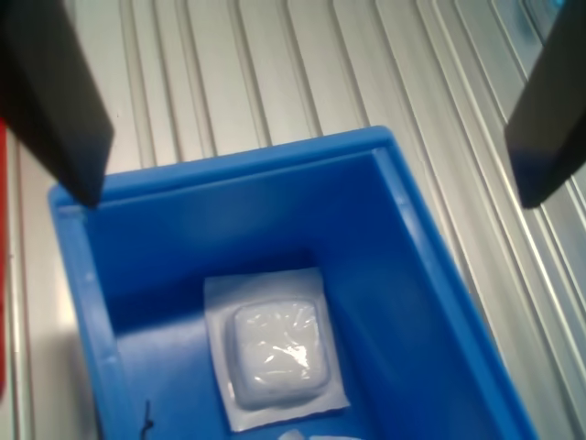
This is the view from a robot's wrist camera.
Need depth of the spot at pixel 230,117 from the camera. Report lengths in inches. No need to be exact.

15 inches

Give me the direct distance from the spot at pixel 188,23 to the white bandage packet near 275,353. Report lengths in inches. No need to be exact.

10 inches

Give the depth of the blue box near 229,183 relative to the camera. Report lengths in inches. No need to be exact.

9 inches

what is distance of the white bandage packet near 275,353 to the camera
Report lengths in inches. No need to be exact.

12 inches

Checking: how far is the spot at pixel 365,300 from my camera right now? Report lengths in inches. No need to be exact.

12 inches

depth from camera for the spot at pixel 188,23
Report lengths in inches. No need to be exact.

16 inches

